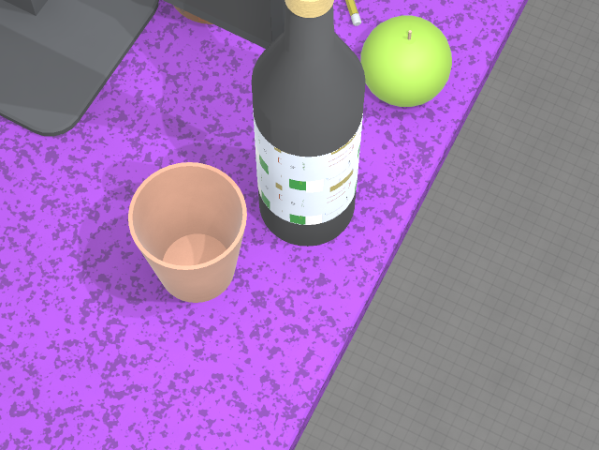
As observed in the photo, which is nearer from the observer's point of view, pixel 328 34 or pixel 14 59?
pixel 328 34

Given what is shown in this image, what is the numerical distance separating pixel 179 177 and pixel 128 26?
0.20 meters

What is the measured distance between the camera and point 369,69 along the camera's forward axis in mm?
1058

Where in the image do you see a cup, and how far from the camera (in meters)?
[189, 229], 1.039 meters

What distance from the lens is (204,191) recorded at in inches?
39.14

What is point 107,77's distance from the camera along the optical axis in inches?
43.36

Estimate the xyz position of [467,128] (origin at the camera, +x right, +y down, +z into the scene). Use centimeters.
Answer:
(26.8, -15.3, 214.1)

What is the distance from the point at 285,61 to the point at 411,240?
123.2 cm

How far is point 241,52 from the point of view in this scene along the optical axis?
3.673 ft

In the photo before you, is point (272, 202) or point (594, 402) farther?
point (594, 402)

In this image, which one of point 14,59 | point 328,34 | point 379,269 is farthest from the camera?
point 14,59

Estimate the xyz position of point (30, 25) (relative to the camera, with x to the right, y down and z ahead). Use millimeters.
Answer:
(-224, -166, 1118)

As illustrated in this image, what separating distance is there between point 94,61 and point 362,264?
28.1 cm

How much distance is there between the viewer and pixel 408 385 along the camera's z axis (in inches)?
77.27

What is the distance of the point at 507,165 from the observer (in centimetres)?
211.3

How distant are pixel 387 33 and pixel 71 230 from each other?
0.29 metres

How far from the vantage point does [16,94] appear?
3.580 feet

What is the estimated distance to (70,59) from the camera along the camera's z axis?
43.50 inches
